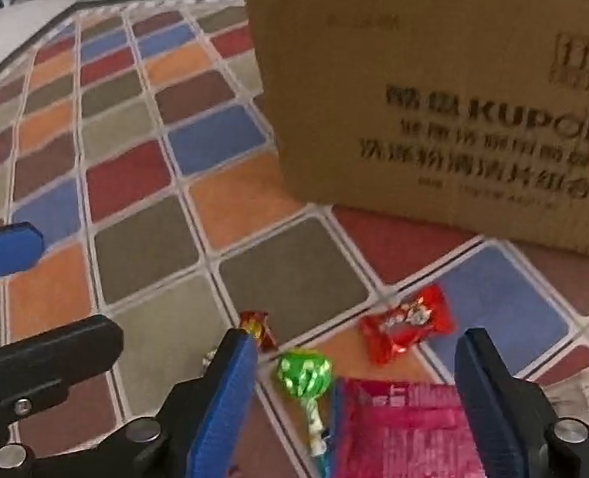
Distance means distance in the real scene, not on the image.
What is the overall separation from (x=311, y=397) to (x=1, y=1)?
2.237 metres

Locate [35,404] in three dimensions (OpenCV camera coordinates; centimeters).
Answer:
(-6.7, 4.2, 10.3)

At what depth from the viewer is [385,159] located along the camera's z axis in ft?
0.770

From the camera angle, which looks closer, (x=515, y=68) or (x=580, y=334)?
(x=515, y=68)

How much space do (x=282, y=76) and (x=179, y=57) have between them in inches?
11.35

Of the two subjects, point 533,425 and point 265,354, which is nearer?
point 533,425

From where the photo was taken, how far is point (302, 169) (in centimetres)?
26.8

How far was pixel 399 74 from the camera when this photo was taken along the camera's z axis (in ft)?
0.625

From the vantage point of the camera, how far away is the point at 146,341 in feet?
0.818

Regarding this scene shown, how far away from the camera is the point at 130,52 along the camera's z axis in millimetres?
500

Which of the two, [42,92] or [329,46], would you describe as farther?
[42,92]

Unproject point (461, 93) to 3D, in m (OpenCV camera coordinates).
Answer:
(0.069, -0.061, 0.184)

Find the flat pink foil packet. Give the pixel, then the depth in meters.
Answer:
(407, 439), 0.176 meters

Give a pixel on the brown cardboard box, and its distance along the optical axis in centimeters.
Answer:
(495,82), 17.2 centimeters

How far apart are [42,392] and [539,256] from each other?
0.785ft

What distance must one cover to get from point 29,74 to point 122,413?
50.7 centimetres

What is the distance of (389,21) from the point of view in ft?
0.565

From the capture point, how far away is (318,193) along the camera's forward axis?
27.9 cm

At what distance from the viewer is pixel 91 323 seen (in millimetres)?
124
